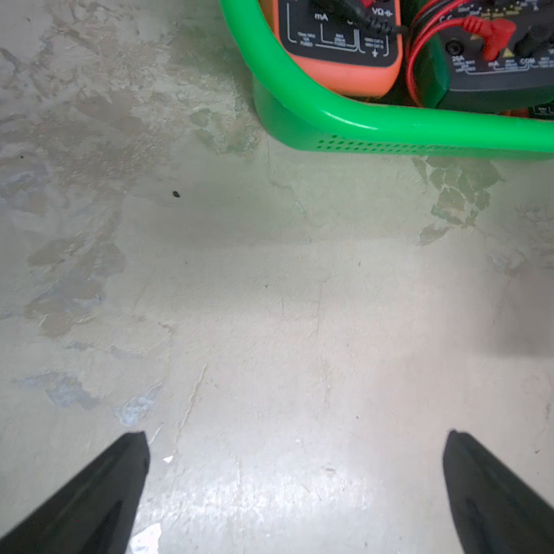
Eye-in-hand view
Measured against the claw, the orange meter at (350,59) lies right.
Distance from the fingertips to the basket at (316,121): 5 in.
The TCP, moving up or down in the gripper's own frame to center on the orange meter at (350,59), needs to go 4 in up.
